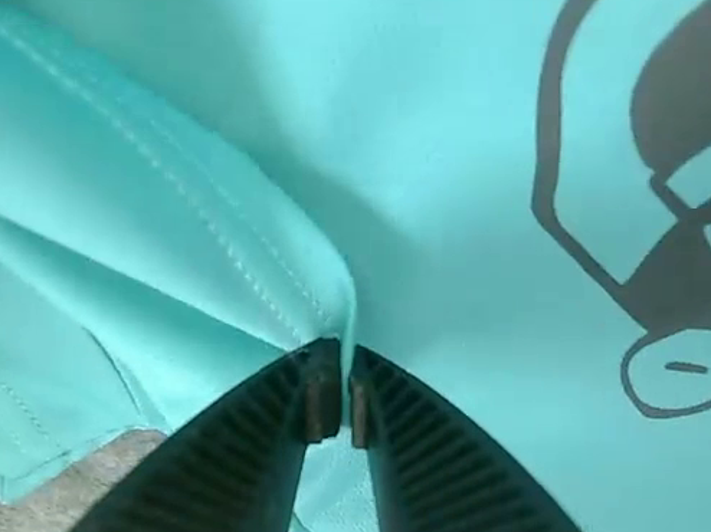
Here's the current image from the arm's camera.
depth to the teal shirt at pixel (389, 125) (millimeters): 123
closer: the spot at (648, 427) or the spot at (115, 189): spot at (115, 189)
the spot at (82, 187) observed depth (millimeters): 123
farther of the spot at (151, 361) and the spot at (551, 84): spot at (151, 361)
the spot at (87, 436) farther than the spot at (468, 271) by (millimeters): 25
3D distance between the spot at (648, 427) and the spot at (551, 84) (millimeters): 88
3D distance between the spot at (468, 271) and the teal shirt at pixel (389, 125) (millimeters): 36
the spot at (151, 361) distance from the spot at (115, 189) (millimeters): 40
